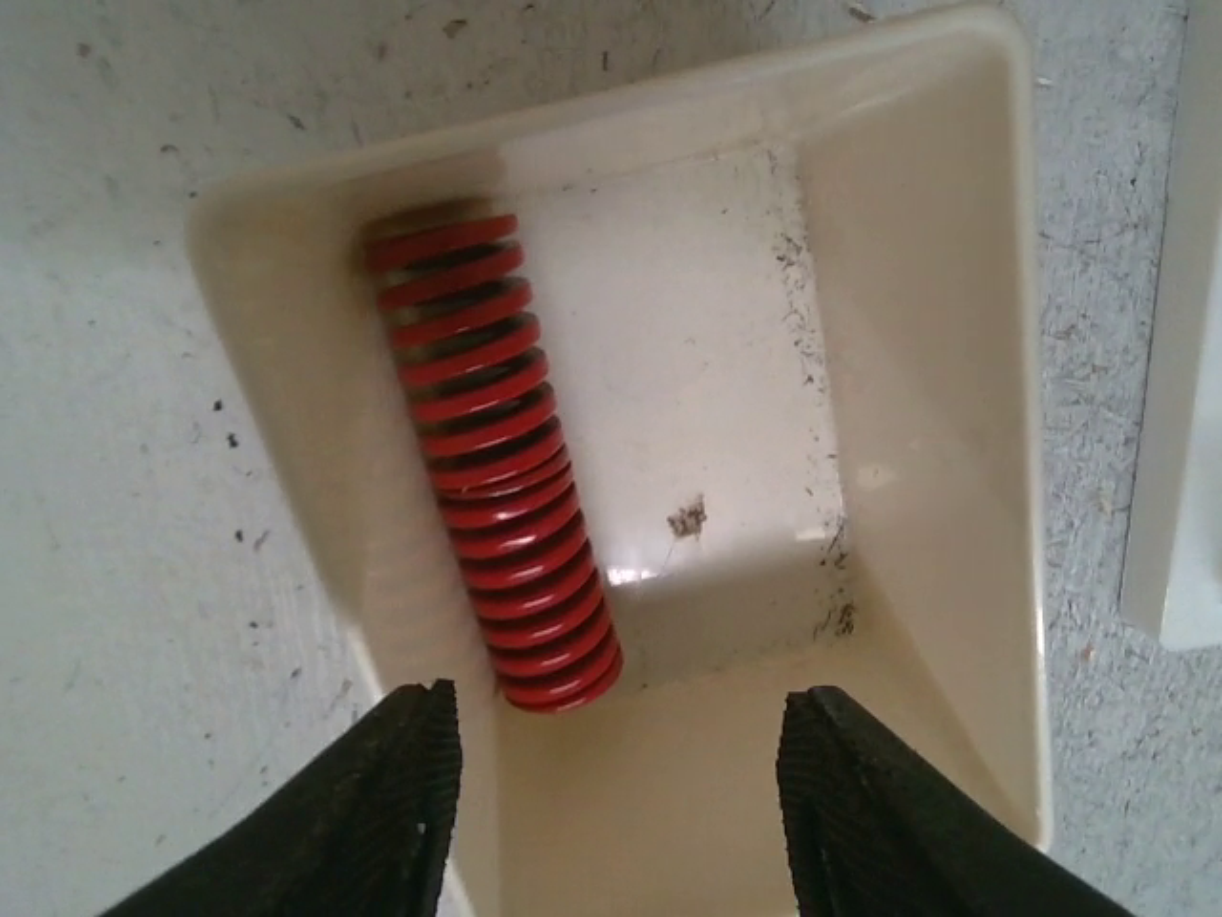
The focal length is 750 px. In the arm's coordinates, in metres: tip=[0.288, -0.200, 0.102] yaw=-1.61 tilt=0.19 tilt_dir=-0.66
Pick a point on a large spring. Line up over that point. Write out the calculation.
Large spring: pixel (493, 459)
Going straight down, the gripper lands at: (593, 527)
Error right in the image ≈ -0.020 m
Error up in the image ≈ 0.019 m
Image right, in the arm's axes = (cos(yaw), sin(yaw)) = (cos(-1.61), sin(-1.61)) = (-0.039, -0.999)
Image up, in the arm's axes = (-sin(yaw), cos(yaw)) = (0.999, -0.039)
Move = error right × image right + error up × image up = -0.020 × (-0.039, -0.999) + 0.019 × (0.999, -0.039) = (0.020, 0.019) m
Target = tip + move = (0.288, -0.200) + (0.020, 0.019) = (0.308, -0.181) m
Length of the move = √(0.020² + 0.019²) = 0.028 m
Lined up before the move (within 0.02 m)? 0.028 ≥ 0.02, so no
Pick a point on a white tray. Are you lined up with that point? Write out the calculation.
White tray: pixel (946, 383)
Going straight down, the gripper lands at: (593, 527)
Error right in the image ≈ 0.059 m
Error up in the image ≈ 0.036 m
Image right, in the arm's axes = (cos(yaw), sin(yaw)) = (cos(-1.61), sin(-1.61)) = (-0.039, -0.999)
Image up, in the arm's axes = (-sin(yaw), cos(yaw)) = (0.999, -0.039)
Move = error right × image right + error up × image up = 0.059 × (-0.039, -0.999) + 0.036 × (0.999, -0.039) = (0.034, -0.060) m
Target = tip + move = (0.288, -0.200) + (0.034, -0.060) = (0.322, -0.260) m
Length of the move = √(0.034² + (-0.060)²) = 0.069 m
Lined up (within 0.02 m)? 0.069 ≥ 0.02, so no
